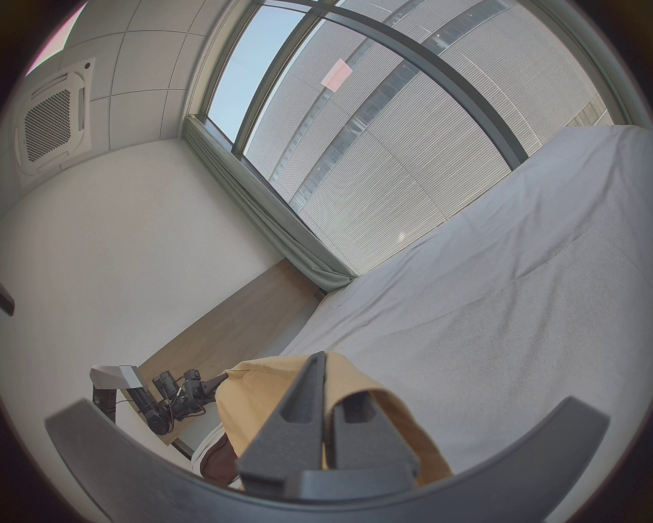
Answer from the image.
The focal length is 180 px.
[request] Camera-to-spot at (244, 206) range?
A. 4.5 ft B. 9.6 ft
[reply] A. 4.5 ft
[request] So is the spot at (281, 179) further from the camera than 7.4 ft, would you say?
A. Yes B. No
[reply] B. No
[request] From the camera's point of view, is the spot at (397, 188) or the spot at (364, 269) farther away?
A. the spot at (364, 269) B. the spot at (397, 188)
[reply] A. the spot at (364, 269)
